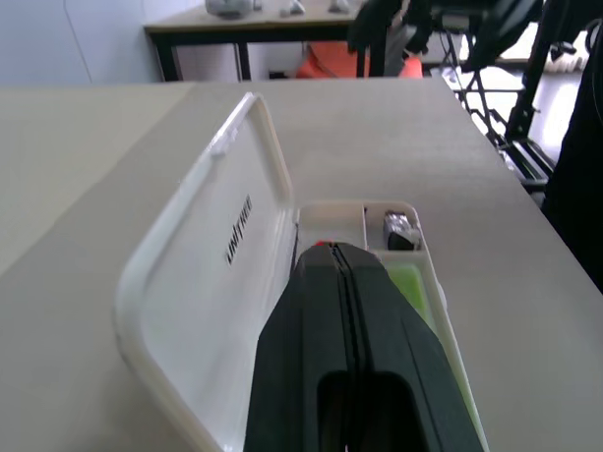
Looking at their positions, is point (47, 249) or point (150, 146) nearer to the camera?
point (47, 249)

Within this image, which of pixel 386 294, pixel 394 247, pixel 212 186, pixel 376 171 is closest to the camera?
pixel 386 294

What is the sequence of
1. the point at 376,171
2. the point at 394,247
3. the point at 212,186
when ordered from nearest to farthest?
the point at 212,186
the point at 394,247
the point at 376,171

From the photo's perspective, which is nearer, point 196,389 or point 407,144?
point 196,389

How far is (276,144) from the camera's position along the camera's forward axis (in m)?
0.26

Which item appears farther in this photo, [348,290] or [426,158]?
[426,158]

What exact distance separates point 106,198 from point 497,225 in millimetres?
323

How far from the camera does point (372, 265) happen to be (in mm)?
79

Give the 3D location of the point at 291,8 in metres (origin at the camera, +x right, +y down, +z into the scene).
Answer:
(-0.026, -0.585, 1.042)

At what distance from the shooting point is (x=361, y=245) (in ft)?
0.85

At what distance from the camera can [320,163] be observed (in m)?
0.37

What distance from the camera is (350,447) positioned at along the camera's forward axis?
65 millimetres

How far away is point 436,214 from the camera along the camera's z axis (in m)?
0.30

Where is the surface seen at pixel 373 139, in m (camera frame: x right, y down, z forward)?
(0.077, -0.094, 0.418)

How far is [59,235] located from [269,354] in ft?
0.99

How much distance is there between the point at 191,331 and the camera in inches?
4.75

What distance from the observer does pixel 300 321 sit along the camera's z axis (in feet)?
0.21

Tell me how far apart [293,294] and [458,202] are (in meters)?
0.27

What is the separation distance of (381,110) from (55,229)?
0.38 meters

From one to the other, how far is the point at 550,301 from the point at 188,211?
0.21 metres

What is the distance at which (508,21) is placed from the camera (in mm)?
213

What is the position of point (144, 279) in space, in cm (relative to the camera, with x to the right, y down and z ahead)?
(-4.0, 1.4, 9.9)

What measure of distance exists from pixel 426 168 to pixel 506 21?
15.9cm
